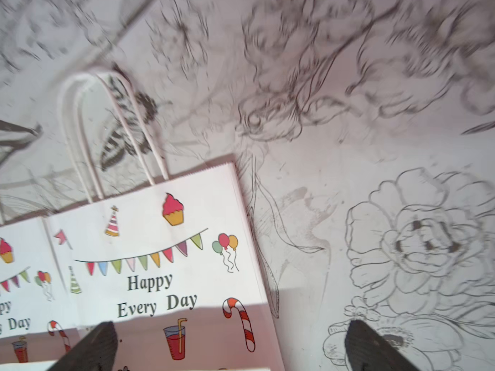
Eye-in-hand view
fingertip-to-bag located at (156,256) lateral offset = left by 7.2 cm
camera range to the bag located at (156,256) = 23.1 cm
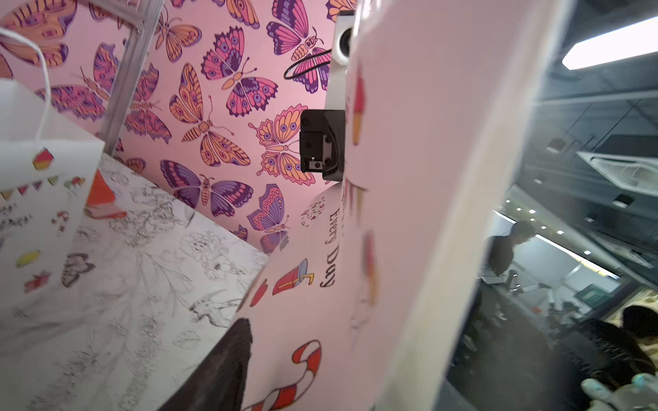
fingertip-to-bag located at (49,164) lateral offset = left by 32.9 cm
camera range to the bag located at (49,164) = 28.1 cm
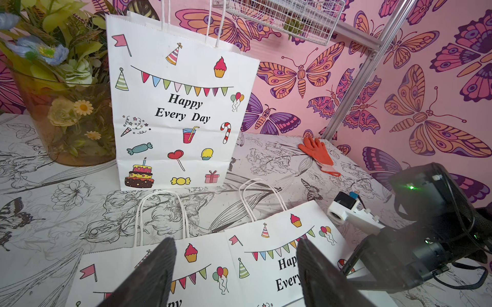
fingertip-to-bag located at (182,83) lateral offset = left by 8.3 cm
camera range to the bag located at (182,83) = 25.6 cm
